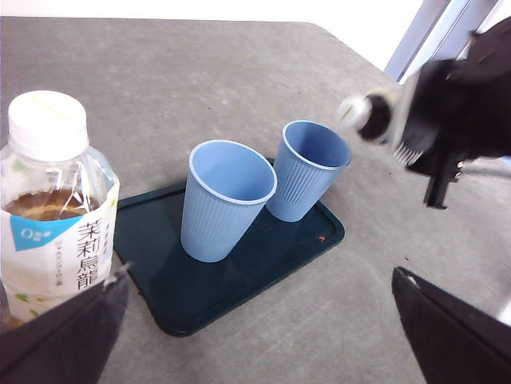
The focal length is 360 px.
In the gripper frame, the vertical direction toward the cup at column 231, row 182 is down.
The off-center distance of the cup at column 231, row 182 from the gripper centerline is 3 centimetres to the left.
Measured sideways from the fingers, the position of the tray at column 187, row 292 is 7 centimetres to the left.
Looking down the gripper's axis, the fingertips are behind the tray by 19 centimetres.
